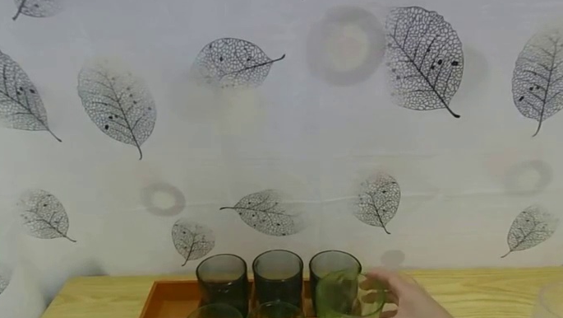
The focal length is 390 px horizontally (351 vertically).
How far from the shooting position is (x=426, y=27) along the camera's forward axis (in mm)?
518

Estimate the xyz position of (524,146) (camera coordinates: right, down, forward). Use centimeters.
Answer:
(35.9, -1.8, 59.6)

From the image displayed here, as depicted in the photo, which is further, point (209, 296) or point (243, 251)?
point (243, 251)

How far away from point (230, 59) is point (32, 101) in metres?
0.300

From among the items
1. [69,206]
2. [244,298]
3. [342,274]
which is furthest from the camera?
[69,206]

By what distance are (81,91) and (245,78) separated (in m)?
0.224

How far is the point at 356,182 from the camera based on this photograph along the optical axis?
622 millimetres

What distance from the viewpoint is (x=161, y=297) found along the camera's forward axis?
2.077 feet

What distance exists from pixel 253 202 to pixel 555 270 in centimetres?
54.4

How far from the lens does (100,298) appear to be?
65.5 cm

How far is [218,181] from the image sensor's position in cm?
62.4

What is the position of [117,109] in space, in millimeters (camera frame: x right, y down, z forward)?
(-231, -77, 555)

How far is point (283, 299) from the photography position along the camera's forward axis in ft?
1.969

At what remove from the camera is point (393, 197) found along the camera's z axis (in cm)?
63.3

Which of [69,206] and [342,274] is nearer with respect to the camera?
[342,274]

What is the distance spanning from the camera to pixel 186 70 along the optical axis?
1.771ft

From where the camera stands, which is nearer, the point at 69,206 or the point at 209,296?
the point at 209,296

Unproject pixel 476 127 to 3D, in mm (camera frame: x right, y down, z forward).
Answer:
(278, -48, 578)

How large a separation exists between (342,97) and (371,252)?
316 millimetres

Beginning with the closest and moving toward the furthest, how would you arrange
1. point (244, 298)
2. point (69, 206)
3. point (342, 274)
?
1. point (342, 274)
2. point (244, 298)
3. point (69, 206)

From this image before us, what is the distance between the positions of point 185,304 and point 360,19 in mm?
551

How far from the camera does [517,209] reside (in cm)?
64.3

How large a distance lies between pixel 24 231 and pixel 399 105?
64.5cm
